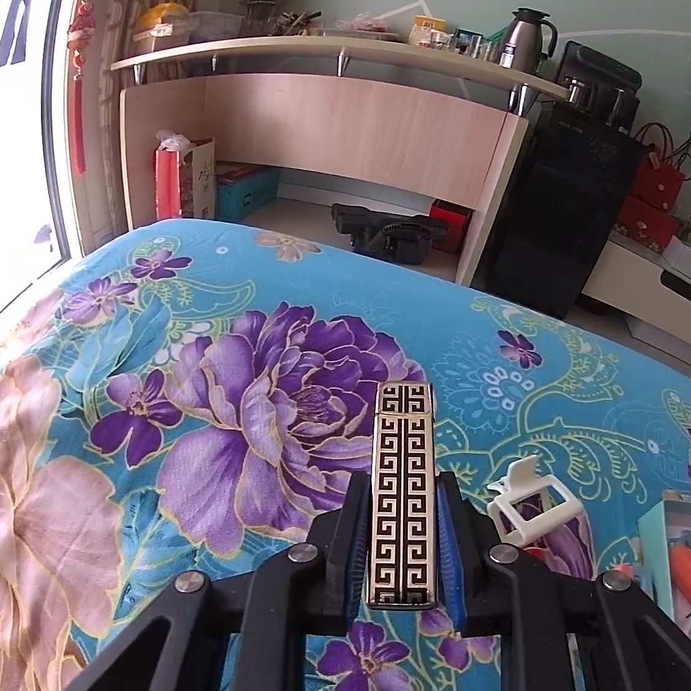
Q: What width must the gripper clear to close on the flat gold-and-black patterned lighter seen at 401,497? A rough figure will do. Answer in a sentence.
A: I'd put it at 0.02 m.
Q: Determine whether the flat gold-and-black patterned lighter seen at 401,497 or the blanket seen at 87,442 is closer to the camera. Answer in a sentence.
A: The closer one is the flat gold-and-black patterned lighter.
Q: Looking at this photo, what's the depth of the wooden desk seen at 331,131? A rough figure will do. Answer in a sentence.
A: I'd say 1.13 m.
